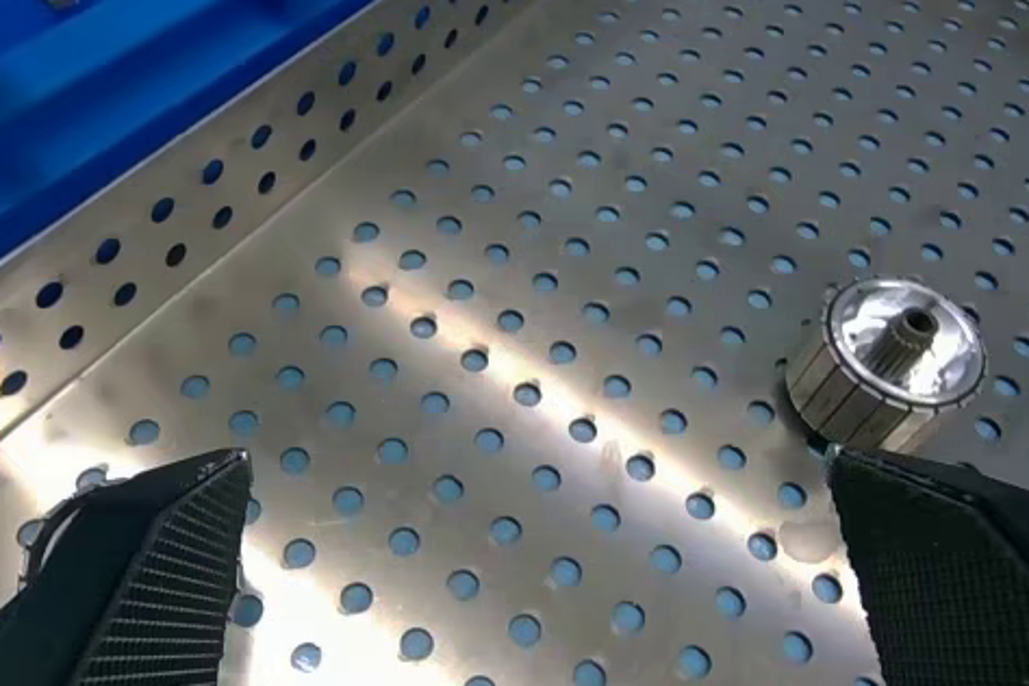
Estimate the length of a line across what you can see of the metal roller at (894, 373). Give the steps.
True size ≈ 3.4 cm
Edges: (817, 324), (951, 410)
Apparent size = √((951 - 817)² + (410 - 324)²) = 159 px
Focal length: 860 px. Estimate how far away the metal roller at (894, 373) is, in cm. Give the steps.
Distance = focal length × true size / apparent size = 860 × 3.4 / 159 = 18.4 cm
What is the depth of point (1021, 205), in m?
0.263
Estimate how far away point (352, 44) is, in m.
0.219
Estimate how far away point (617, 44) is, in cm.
28.9
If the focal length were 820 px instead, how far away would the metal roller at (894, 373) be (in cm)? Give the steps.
Distance = focal length × true size / apparent size = 820 × 3.4 / 159 = 17.5 cm
